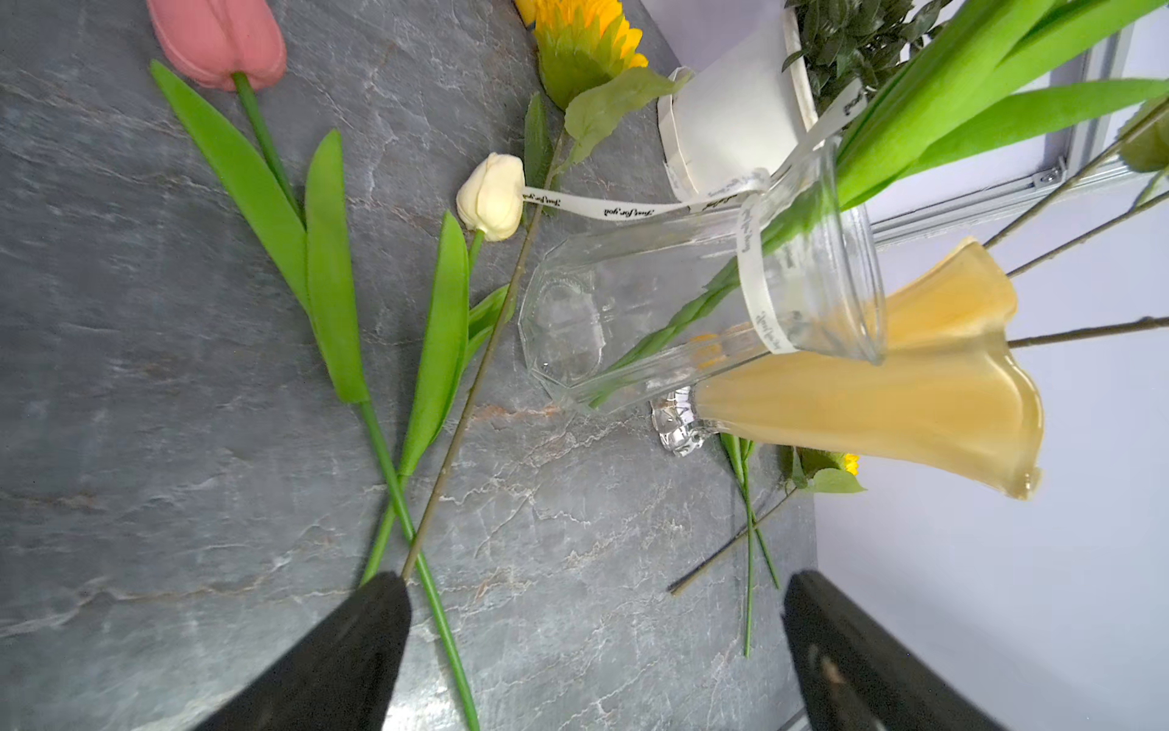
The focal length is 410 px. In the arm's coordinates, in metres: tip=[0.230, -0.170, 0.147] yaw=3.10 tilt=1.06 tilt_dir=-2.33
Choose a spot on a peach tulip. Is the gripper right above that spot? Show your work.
Peach tulip: pixel (217, 36)
Where the gripper would land: (356, 537)
Gap right in the image ≈ -0.078 m
Gap up in the image ≈ 0.162 m
Image right, in the arm's axes = (cos(yaw), sin(yaw)) = (cos(3.10), sin(3.10)) = (-0.999, 0.042)
Image up, in the arm's axes = (-sin(yaw), cos(yaw)) = (-0.042, -0.999)
Move = gap right × image right + gap up × image up = -0.078 × (-0.999, 0.042) + 0.162 × (-0.042, -0.999) = (0.071, -0.165) m
Goal = tip + move = (0.230, -0.170) + (0.071, -0.165) = (0.301, -0.335) m
Distance to move = √(0.071² + (-0.165)²) = 0.180 m
Lined up (within 0.02 m)? 0.180 ≥ 0.02, so no
